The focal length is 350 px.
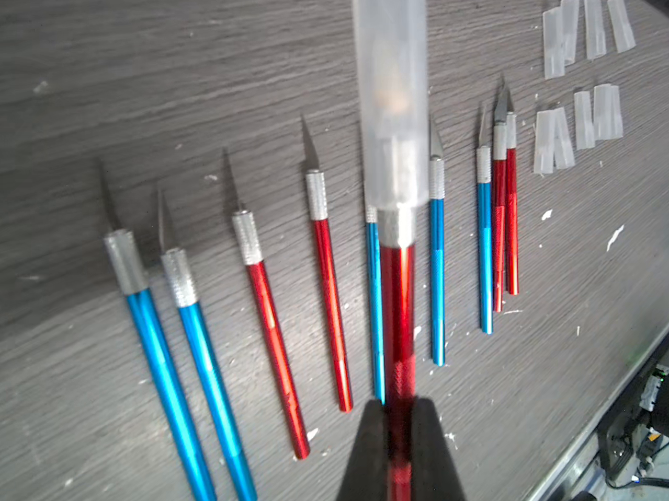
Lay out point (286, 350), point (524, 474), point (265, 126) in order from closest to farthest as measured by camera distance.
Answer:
point (265, 126) → point (286, 350) → point (524, 474)

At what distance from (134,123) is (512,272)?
0.702 feet

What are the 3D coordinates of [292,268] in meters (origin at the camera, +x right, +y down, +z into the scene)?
(-0.017, 0.007, 0.164)

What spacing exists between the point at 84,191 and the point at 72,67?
3.7 cm

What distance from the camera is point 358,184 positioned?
169 millimetres

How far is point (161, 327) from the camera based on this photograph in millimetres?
143

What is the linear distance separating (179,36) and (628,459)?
501 millimetres

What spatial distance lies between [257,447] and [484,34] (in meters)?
0.234

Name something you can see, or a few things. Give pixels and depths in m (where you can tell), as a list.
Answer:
- red carving knife (398,314): 0.062 m
- translucent protective cap (389,63)

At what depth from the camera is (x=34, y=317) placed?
0.132 m

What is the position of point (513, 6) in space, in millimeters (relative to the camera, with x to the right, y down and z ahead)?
(109, -139, 189)

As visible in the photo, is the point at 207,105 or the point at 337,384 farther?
the point at 337,384

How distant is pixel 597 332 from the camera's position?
0.292 meters

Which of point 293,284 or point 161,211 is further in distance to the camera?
point 293,284

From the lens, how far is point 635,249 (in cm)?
30.3

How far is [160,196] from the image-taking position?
0.138 meters

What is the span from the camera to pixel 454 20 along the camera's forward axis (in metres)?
0.175

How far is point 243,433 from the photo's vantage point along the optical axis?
0.169 m
